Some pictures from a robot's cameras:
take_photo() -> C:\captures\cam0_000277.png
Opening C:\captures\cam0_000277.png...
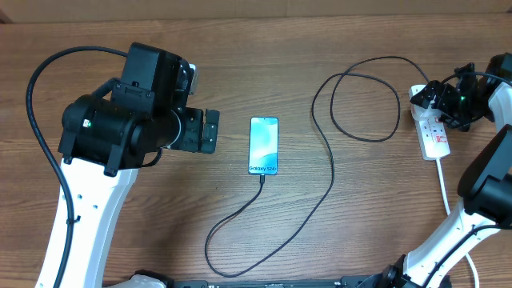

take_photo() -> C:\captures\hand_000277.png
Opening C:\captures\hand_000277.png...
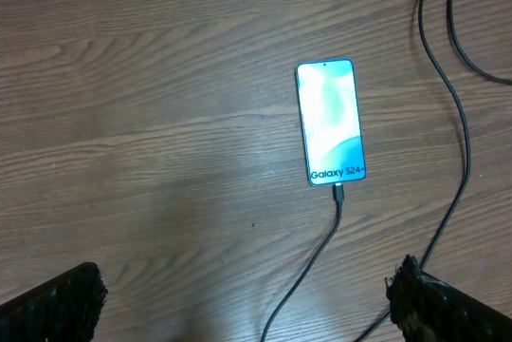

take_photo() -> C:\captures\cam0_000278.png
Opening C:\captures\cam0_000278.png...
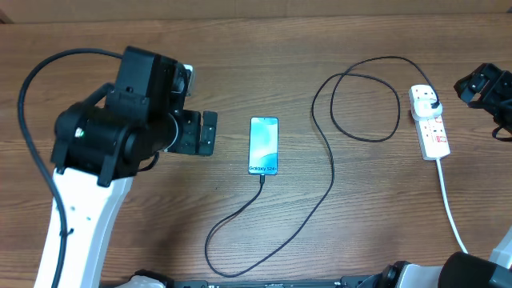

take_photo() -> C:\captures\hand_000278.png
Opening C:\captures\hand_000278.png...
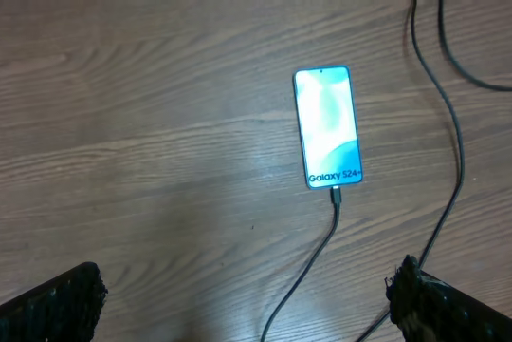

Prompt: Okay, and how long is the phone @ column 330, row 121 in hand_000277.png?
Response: Roughly 159 mm

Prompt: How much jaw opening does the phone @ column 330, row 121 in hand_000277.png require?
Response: Roughly 76 mm

